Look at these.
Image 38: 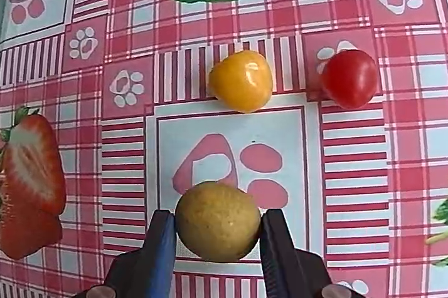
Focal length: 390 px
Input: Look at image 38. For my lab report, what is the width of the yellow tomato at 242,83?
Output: Around 2.3 cm.
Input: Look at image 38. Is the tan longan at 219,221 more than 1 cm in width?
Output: Yes.
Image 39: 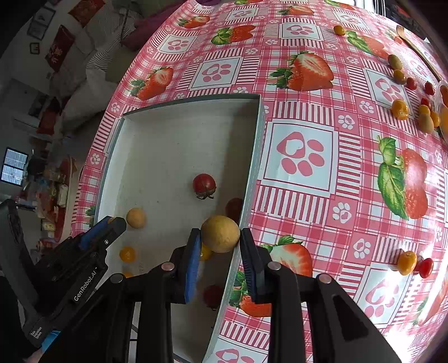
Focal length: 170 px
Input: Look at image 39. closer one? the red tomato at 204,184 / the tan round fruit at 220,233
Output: The tan round fruit.
